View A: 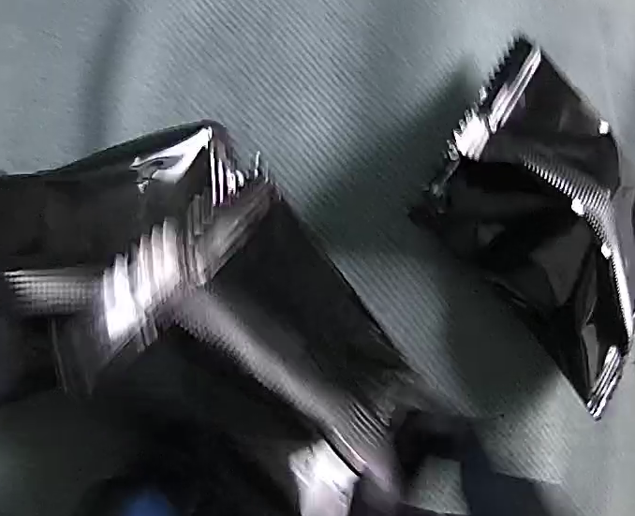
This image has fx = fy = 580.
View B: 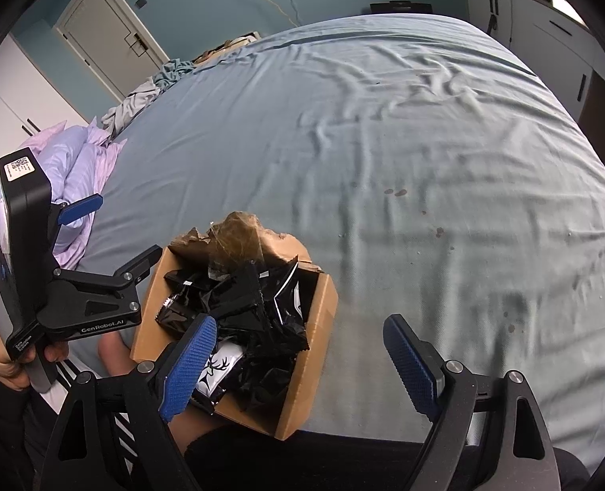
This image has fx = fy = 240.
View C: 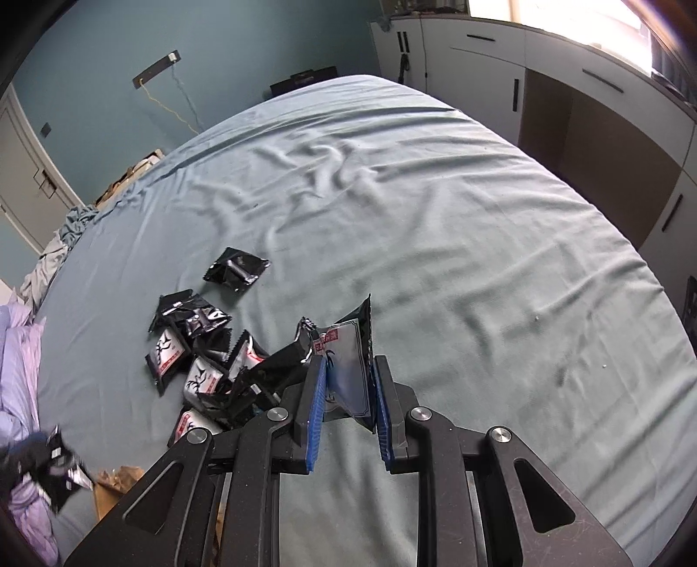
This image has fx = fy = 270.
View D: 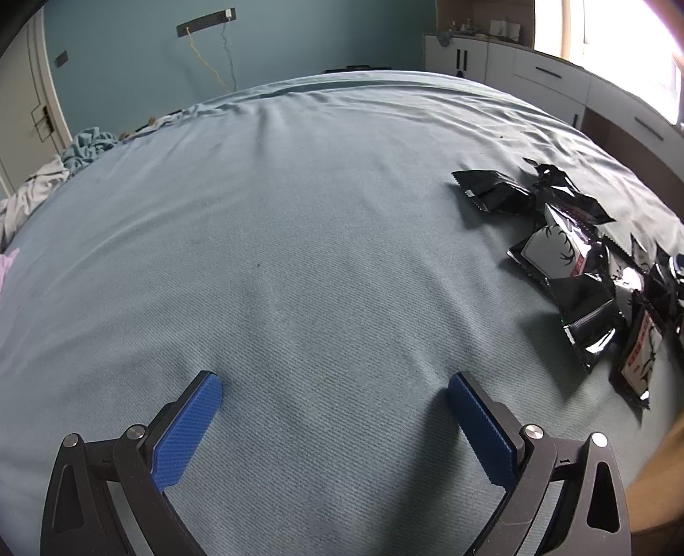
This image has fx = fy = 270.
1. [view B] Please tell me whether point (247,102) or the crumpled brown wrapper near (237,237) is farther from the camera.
point (247,102)
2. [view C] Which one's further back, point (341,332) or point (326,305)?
point (326,305)
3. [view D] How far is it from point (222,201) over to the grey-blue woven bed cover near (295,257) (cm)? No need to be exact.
10 centimetres
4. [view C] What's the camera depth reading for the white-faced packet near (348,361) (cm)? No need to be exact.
11 centimetres
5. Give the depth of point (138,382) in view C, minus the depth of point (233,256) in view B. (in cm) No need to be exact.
6 centimetres
